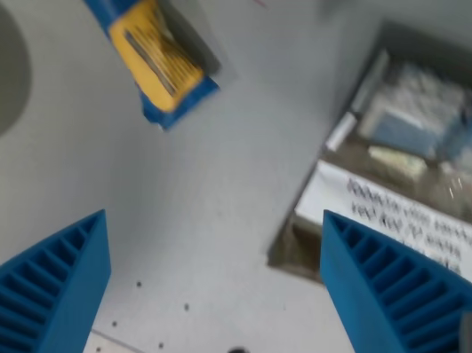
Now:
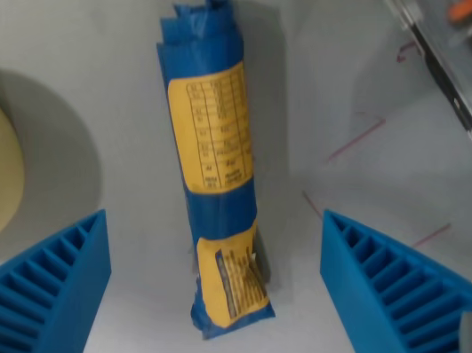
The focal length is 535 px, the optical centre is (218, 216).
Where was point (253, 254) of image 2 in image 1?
[166, 29]
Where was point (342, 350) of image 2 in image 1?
[305, 105]
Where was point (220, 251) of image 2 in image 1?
[126, 30]
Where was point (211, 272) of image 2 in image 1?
[131, 55]
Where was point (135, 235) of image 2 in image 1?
[72, 70]
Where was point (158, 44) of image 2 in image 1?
out of view
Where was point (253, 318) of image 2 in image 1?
[197, 95]
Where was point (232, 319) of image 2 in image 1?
[174, 98]
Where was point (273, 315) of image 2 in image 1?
[217, 87]
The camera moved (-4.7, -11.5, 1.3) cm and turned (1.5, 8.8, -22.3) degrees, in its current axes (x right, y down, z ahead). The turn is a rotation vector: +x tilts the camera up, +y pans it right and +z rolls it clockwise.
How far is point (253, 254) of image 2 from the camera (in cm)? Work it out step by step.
In image 1: (166, 29)
Lens distortion: small
Without the rotation = (166, 29) rotated by (-1.5, -8.8, 22.3) degrees = (158, 20)
Parallax in y = 20 - 254 = -234 px
Pixels from centre = 20 - 216 = -196 px
Depth = (focal length * move down - pixels from centre * move ahead) / parallax = (535 * (-11.5) - (-196) * 1.3) / (-234) = (-6152.5 - (-254.8)) / (-234) = -5897.7 / (-234) = 25.2 cm
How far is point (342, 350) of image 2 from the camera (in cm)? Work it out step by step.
In image 1: (305, 105)
Lens distortion: small
Without the rotation = (305, 105) rotated by (-1.5, -8.8, 22.3) degrees = (256, 146)
Parallax in y = 146 - 350 = -204 px
Pixels from centre = 146 - 216 = -70 px
Depth = (focal length * move down - pixels from centre * move ahead) / parallax = (535 * (-11.5) - (-70) * 1.3) / (-204) = (-6152.5 - (-91)) / (-204) = -6061.5 / (-204) = 29.7 cm
